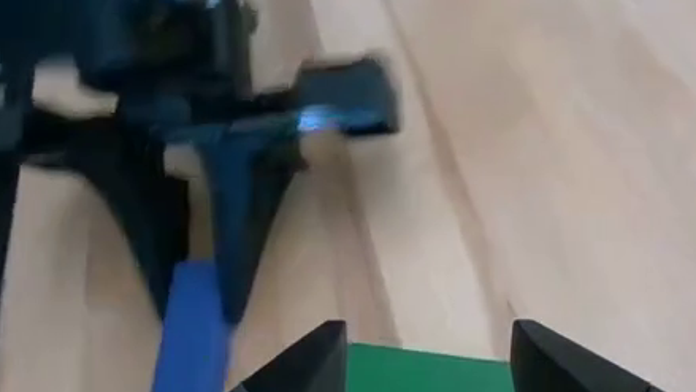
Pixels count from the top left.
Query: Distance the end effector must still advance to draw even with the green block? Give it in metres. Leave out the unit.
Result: 0.056
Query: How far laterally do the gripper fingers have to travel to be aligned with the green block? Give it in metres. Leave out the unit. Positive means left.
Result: -0.009
